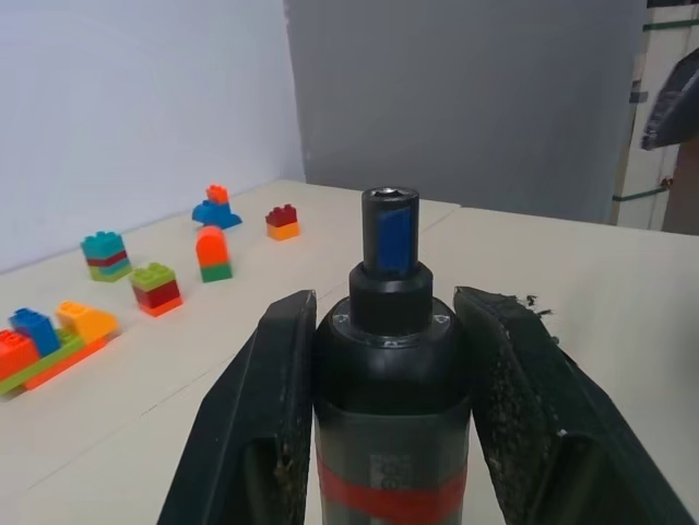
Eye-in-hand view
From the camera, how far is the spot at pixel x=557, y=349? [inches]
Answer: 2.7 inches
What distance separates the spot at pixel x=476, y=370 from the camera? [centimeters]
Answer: 8.3 centimeters
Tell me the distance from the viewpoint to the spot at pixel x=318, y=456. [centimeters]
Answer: 9.3 centimeters
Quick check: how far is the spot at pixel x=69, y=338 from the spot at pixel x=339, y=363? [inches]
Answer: 13.6 inches
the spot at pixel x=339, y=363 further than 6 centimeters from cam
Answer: yes
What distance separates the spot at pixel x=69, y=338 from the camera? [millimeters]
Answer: 340 millimeters
